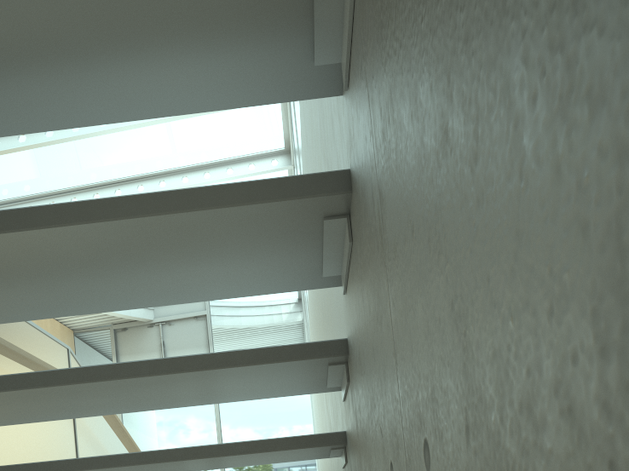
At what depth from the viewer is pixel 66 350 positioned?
4385 millimetres

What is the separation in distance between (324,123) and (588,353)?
64.8 inches

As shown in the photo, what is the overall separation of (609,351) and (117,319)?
1503cm

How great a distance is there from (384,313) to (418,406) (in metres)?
0.24

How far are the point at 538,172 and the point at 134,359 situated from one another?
49.2ft

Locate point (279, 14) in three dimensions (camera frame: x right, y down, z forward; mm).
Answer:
(-49, -275, 1108)

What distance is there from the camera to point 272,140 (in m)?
10.1

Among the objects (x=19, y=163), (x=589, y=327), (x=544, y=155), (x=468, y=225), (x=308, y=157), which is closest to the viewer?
(x=589, y=327)

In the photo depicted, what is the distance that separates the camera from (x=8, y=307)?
1.57 metres

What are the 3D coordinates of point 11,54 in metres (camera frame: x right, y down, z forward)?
(-0.41, -0.23, 1.11)

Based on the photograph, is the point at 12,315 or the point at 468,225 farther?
the point at 12,315

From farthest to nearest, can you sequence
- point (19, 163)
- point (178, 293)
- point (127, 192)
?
point (127, 192), point (19, 163), point (178, 293)

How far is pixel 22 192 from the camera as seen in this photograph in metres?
10.0

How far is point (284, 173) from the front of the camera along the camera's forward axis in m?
11.0

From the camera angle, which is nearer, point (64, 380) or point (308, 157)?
point (64, 380)

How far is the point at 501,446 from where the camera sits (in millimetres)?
391

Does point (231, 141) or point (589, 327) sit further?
point (231, 141)

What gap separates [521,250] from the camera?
354 mm

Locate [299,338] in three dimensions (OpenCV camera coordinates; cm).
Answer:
(-29, 198, 1473)

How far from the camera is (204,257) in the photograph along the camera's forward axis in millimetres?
1436

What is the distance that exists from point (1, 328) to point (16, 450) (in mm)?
594

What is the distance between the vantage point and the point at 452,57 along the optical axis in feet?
1.60

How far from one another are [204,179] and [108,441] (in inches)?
227
